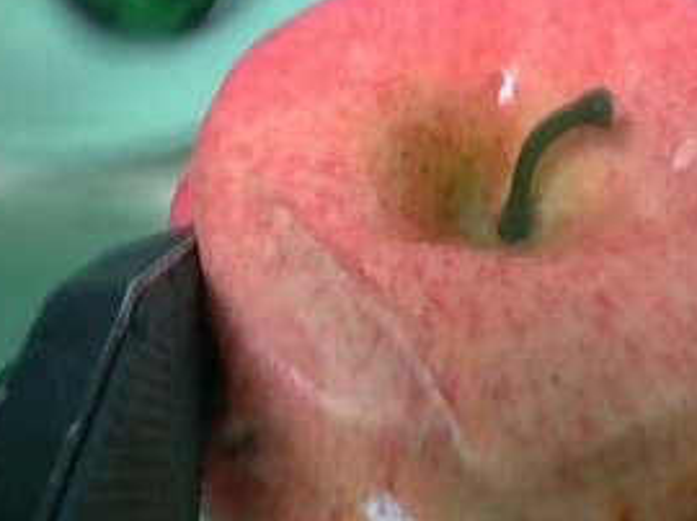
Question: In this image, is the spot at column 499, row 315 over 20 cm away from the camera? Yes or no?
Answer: No.

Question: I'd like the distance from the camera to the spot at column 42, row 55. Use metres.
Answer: 0.354 m.

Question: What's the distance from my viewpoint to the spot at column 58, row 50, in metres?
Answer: 0.356 m.

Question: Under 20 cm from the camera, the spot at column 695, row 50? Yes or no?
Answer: Yes.

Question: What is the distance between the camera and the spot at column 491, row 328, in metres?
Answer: 0.079 m.

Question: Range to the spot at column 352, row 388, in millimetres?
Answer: 80 mm.

